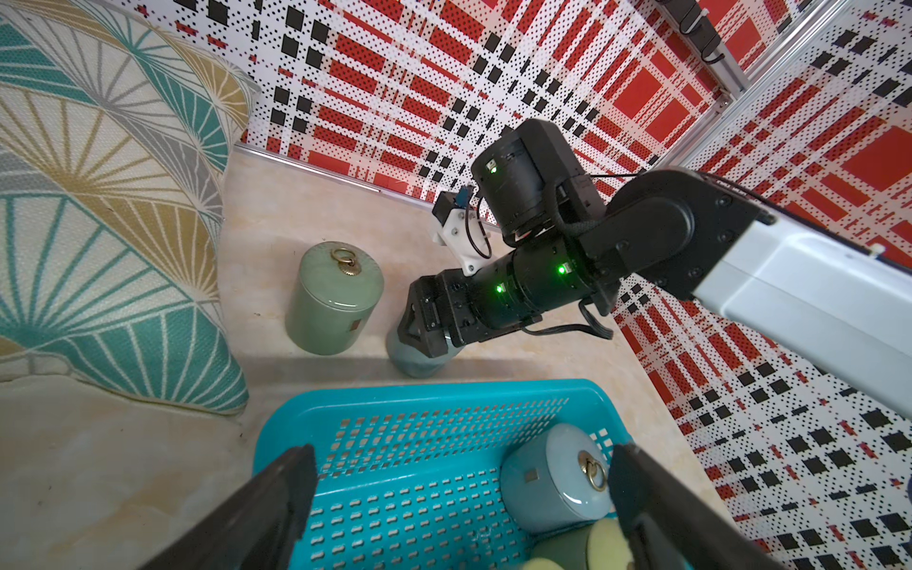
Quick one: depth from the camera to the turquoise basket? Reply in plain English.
Maybe 29.0cm.

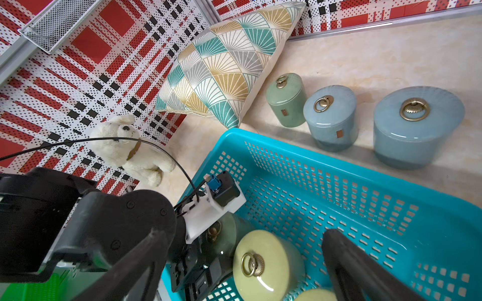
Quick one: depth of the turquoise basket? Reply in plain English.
Maybe 18.6cm.

